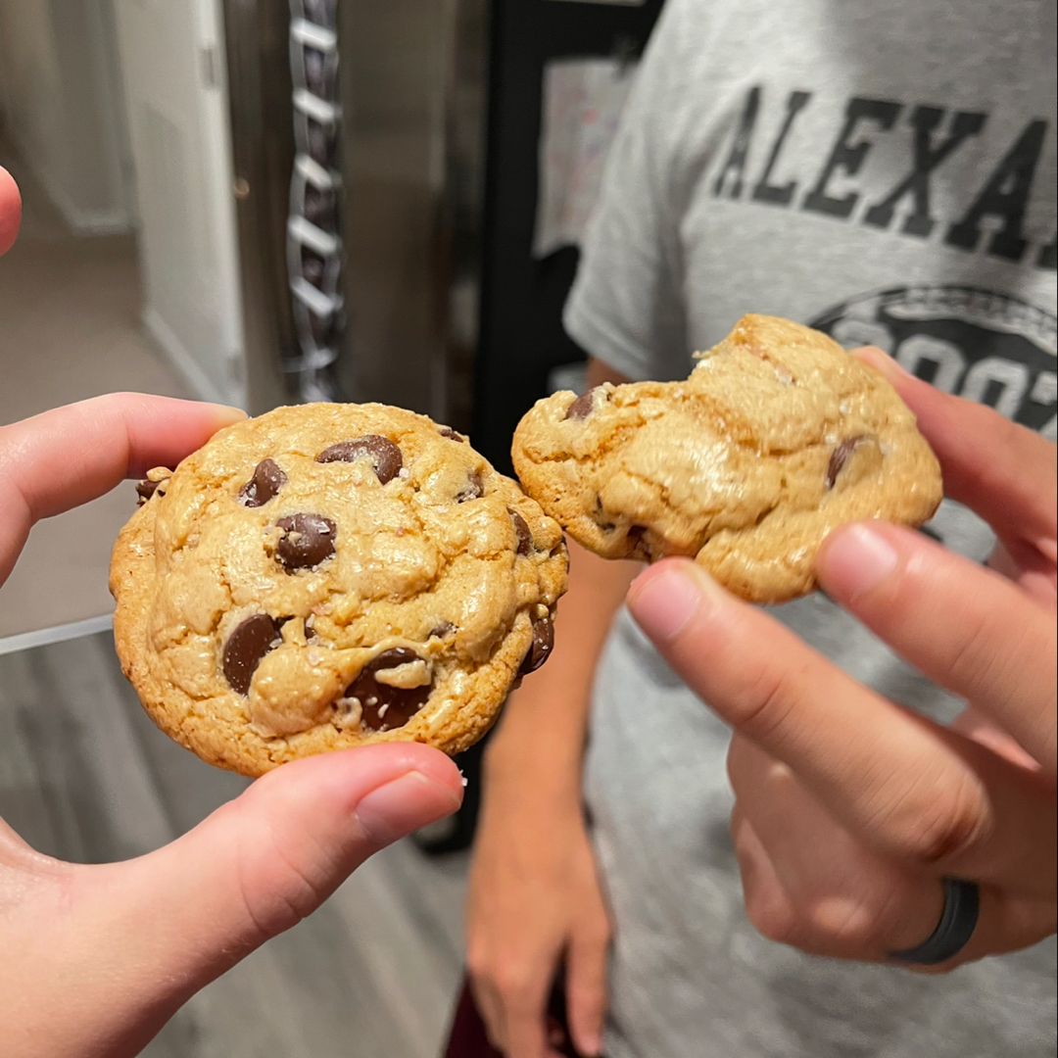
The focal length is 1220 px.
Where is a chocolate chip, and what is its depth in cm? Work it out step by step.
Position in the image: (368, 449)
Endpoints: (324, 449), (404, 460)
Apparent size = √((404 - 324)² + (460 - 449)²) = 81 px
Physical size ≈ 1.4 cm
Distance from the camera = focal length × physical size / apparent size = 1220 × 1.4 / 81 = 21.1 cm
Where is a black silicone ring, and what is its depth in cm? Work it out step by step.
Position in the image: (948, 926)
Endpoints: (920, 965), (977, 885)
Apparent size = √((977 - 920)² + (965 - 885)²) = 98 px
Physical size ≈ 1.8 cm
Distance from the camera = focal length × physical size / apparent size = 1220 × 1.8 / 98 = 22.4 cm
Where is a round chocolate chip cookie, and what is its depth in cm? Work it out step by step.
Position in the image: (332, 589)
Endpoints: (117, 610), (564, 559)
Apparent size = √((564 - 117)² + (610 - 559)²) = 450 px
Physical size ≈ 7.3 cm
Distance from the camera = focal length × physical size / apparent size = 1220 × 7.3 / 450 = 19.8 cm
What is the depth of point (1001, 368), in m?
0.252
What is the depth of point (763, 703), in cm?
19.0
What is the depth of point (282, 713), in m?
0.189
